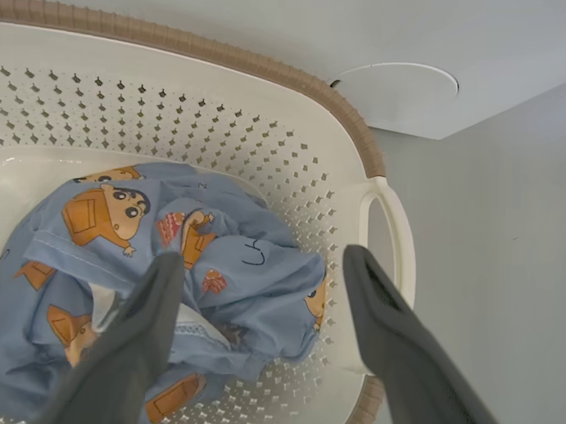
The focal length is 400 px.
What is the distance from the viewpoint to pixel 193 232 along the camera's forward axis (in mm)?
231

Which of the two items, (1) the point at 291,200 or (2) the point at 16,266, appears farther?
(1) the point at 291,200

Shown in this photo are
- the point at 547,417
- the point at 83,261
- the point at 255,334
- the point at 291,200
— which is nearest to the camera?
the point at 83,261

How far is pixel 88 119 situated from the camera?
0.262 metres

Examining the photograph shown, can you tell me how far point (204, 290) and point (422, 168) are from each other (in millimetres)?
276

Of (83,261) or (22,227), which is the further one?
(22,227)

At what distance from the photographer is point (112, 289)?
0.217 m

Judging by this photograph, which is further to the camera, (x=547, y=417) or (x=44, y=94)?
(x=547, y=417)

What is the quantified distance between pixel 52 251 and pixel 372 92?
238 mm

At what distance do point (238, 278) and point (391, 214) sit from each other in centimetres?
9.5

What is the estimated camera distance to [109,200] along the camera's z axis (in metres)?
0.229

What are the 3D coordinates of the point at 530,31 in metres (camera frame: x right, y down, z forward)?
(0.138, -0.101, 0.221)

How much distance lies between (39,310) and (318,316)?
163 millimetres

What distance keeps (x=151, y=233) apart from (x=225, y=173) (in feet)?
0.342

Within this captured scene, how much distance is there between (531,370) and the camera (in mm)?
431

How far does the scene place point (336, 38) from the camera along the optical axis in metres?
0.235

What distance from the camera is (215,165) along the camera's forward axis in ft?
1.020

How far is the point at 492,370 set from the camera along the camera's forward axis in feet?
1.356

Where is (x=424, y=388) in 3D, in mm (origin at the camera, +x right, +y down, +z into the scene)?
(23, 29, 67)

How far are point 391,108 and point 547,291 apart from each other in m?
0.295

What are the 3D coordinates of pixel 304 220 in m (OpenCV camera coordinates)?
(0.015, 0.006, 0.287)

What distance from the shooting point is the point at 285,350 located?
0.258 meters

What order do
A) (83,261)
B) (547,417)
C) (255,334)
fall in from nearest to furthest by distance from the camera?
(83,261) < (255,334) < (547,417)
